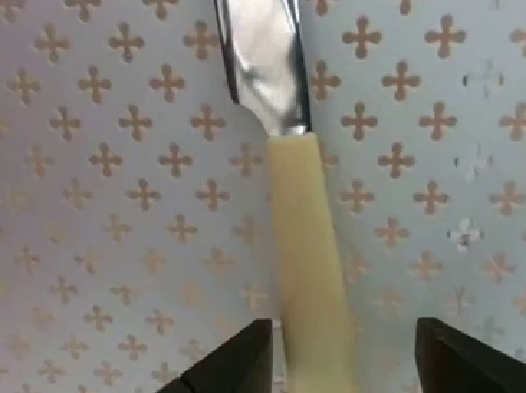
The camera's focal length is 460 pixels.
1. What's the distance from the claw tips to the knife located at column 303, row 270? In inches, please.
0.7 inches
